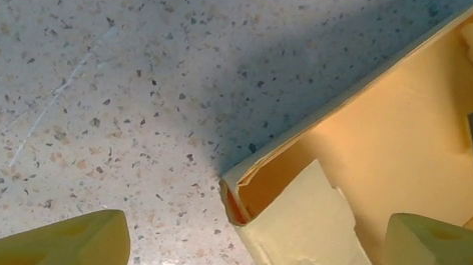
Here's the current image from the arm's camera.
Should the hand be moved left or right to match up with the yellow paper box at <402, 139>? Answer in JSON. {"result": "right"}
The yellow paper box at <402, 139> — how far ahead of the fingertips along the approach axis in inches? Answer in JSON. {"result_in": 3.8}
